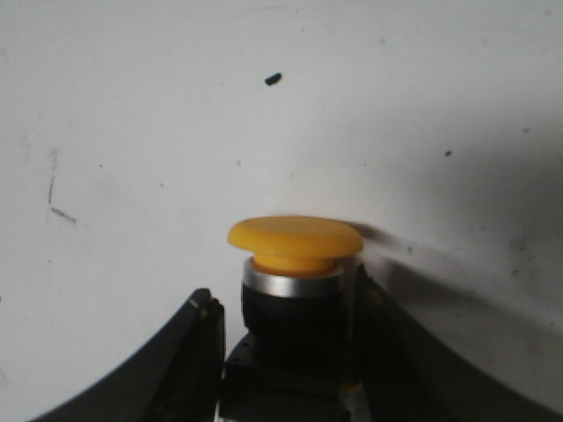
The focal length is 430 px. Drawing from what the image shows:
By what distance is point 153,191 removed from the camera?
0.172 metres

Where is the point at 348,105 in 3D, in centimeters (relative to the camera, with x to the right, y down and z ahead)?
(2.2, -3.0, 13.5)

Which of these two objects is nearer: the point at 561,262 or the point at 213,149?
the point at 561,262

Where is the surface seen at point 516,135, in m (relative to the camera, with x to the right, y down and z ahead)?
(0.063, -0.017, 0.116)

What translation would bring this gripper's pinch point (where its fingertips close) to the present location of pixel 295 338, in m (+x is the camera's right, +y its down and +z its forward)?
(0.001, 0.002, -0.009)

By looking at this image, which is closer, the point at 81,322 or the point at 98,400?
the point at 98,400

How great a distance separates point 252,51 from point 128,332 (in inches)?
4.83

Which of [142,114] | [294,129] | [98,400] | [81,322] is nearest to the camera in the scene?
[98,400]

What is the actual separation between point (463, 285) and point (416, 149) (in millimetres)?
41

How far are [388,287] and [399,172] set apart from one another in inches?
1.37

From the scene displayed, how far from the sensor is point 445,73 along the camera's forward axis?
0.123 m

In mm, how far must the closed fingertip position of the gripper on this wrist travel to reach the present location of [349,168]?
50

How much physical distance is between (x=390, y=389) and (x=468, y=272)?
0.050 m

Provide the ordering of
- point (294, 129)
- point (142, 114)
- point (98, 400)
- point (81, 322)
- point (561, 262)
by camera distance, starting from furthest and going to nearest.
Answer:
point (81, 322), point (142, 114), point (294, 129), point (561, 262), point (98, 400)

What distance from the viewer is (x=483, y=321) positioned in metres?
0.121

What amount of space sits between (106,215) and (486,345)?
148 mm

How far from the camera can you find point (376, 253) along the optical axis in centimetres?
13.3

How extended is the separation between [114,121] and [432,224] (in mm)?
130

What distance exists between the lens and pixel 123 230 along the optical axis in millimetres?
179

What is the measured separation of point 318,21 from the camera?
0.139m

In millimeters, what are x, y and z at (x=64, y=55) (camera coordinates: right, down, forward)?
(-93, -63, 191)

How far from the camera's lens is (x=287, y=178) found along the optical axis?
0.146 m

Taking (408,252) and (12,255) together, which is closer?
(408,252)

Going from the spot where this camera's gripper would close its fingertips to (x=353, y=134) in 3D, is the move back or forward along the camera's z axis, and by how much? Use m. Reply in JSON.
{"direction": "forward", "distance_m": 0.019}

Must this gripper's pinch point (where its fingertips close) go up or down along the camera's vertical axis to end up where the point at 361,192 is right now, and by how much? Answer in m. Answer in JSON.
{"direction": "up", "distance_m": 0.034}

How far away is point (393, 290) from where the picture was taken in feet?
0.432

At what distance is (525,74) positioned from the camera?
114 millimetres
